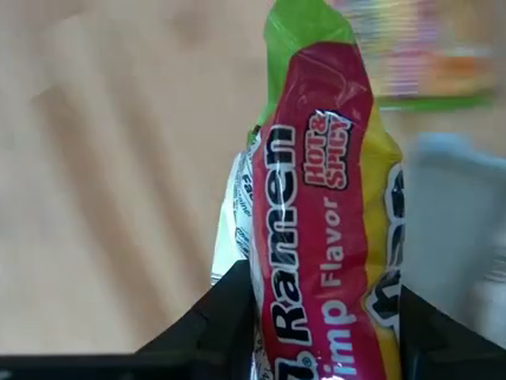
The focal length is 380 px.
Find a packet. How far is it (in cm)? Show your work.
Location: (326, 257)
Edge pixels: (253, 212), (402, 212)
Apparent span = 402 - 253 = 149 px
True span ≈ 2.9 cm
Distance = focal length × true span / apparent span = 380 × 2.9 / 149 = 7.4 cm
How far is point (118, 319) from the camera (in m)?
0.316
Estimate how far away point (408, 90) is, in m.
0.275
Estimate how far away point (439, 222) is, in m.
0.293
